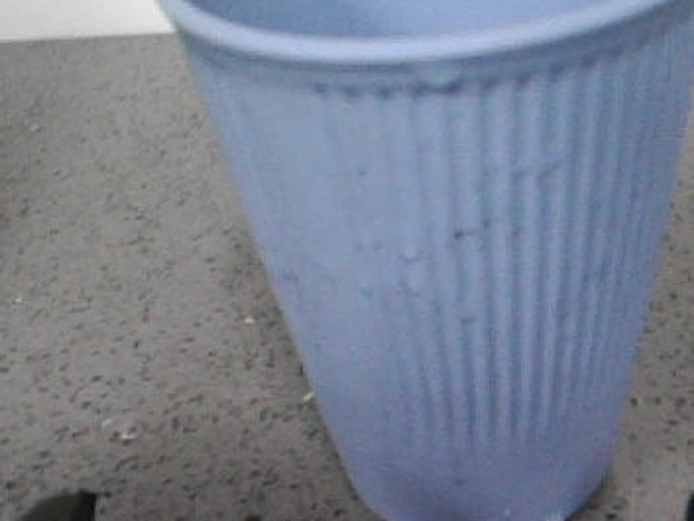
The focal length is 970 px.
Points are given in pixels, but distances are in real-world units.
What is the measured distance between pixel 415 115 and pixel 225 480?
0.373 ft

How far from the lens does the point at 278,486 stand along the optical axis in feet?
0.660

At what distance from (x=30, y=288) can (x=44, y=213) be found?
41 mm

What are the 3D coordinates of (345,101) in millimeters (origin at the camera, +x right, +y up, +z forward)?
(0, 19, 118)

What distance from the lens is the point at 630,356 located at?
16.8 centimetres

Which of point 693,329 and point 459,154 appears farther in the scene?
point 693,329

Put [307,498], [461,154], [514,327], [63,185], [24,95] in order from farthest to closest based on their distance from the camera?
[24,95], [63,185], [307,498], [514,327], [461,154]

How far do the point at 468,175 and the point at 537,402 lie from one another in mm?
51

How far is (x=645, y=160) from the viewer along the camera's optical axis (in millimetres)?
133

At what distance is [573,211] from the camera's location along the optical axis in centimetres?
13.1

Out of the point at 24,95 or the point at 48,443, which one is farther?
the point at 24,95

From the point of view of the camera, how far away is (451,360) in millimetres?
147

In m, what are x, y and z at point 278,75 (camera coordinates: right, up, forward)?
(-0.008, 0.023, 0.119)

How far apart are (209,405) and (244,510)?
0.035 metres

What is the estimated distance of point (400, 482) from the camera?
0.572ft

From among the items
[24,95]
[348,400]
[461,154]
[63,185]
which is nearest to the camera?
[461,154]

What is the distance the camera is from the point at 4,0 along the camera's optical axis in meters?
0.409

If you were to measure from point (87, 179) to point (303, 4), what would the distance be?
169 mm

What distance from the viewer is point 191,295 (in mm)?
262

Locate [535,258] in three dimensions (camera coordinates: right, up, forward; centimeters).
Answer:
(2.6, 0.0, 13.4)

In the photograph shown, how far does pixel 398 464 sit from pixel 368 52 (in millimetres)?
84

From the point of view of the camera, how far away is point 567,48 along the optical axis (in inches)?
4.43

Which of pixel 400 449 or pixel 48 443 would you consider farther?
pixel 48 443
